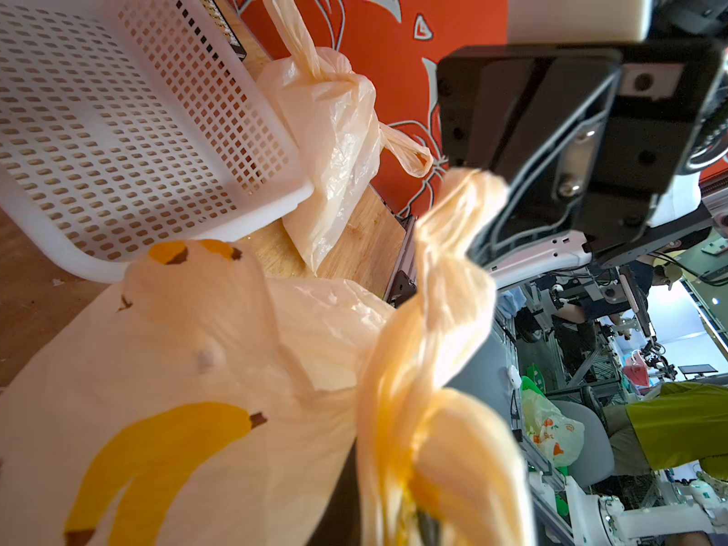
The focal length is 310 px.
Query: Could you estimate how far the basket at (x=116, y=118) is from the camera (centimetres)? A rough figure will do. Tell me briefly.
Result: From the viewpoint of this photo, the basket at (x=116, y=118) is 36 centimetres away.
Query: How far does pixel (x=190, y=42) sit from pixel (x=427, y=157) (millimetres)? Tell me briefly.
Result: Going straight from pixel (x=427, y=157) to pixel (x=190, y=42) covers 328 millimetres.
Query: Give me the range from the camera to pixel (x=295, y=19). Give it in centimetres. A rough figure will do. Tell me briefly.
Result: The z-distance from the camera to pixel (x=295, y=19) is 33 centimetres.
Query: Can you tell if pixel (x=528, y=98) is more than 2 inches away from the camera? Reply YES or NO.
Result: YES
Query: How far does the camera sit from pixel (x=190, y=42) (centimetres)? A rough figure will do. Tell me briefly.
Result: Along the camera's viewing axis, pixel (x=190, y=42) is 38 centimetres out.
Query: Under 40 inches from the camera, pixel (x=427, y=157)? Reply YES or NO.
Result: YES
